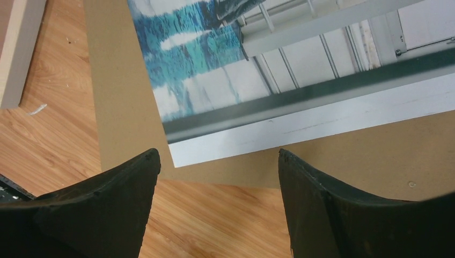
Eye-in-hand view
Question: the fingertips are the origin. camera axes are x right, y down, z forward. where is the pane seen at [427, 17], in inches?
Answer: 6.1, -3.9, 0.7

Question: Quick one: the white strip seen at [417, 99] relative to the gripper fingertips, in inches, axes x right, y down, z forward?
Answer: 6.0, -1.6, 1.0

